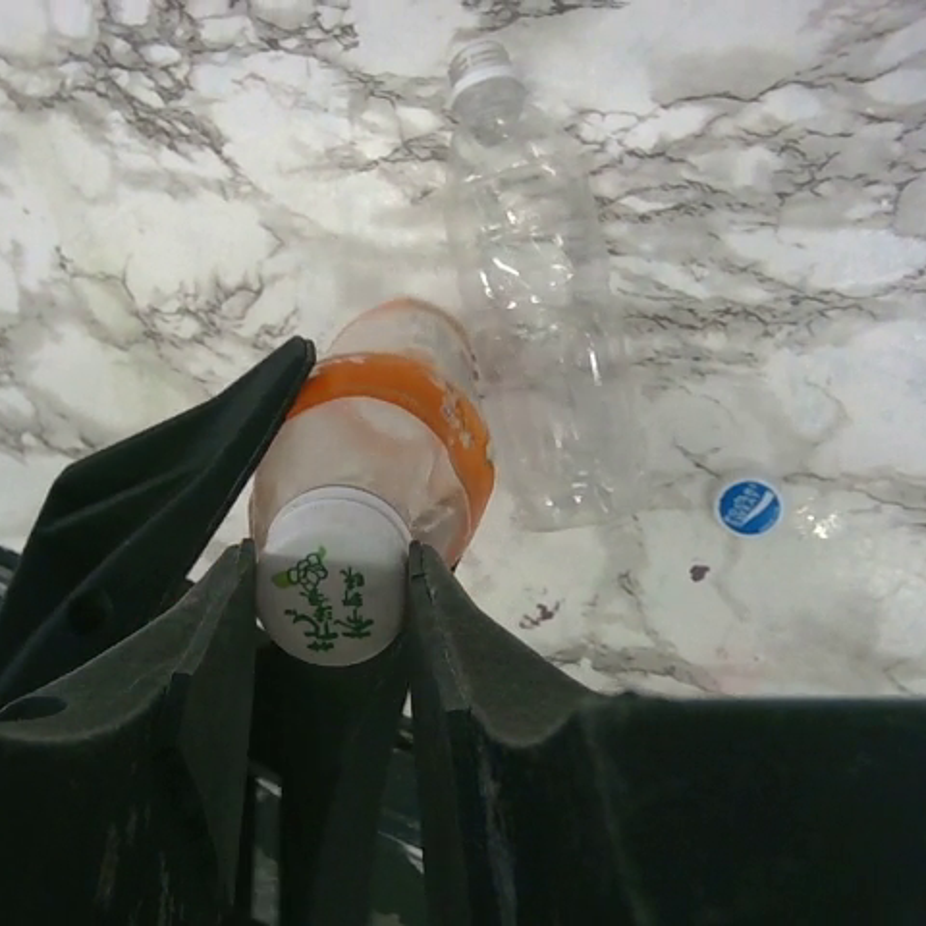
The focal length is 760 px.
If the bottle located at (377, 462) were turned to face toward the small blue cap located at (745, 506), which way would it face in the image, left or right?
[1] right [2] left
1
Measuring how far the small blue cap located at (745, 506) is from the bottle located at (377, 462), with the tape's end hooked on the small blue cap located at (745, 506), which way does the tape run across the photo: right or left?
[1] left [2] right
1
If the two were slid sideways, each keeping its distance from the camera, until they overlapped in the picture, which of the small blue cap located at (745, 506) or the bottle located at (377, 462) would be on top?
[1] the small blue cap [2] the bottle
2
